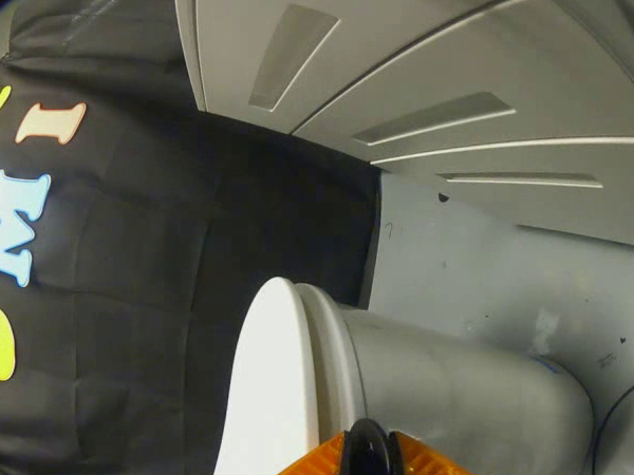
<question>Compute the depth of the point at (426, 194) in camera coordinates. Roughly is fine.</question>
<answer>It's roughly 32in from the lens.</answer>
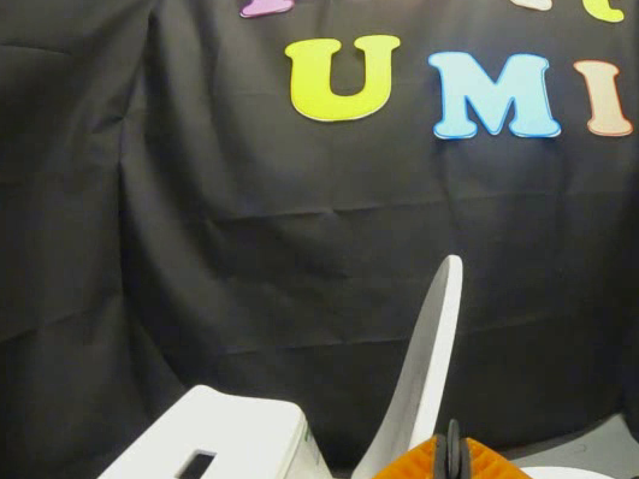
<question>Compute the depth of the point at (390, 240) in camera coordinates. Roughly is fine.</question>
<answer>It's roughly 40in from the lens.</answer>
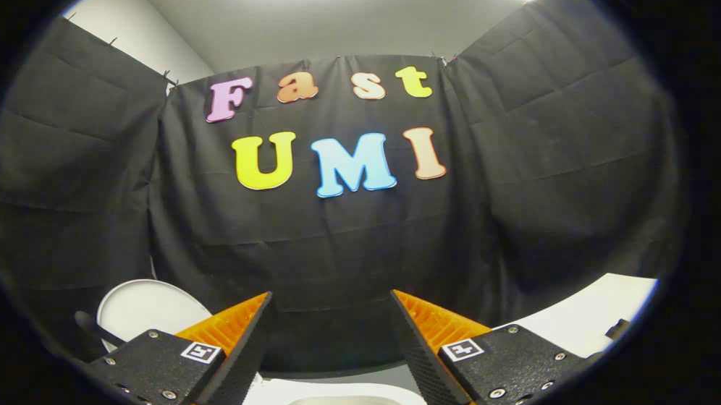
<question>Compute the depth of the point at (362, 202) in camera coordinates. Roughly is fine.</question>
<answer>It's roughly 42in from the lens.</answer>
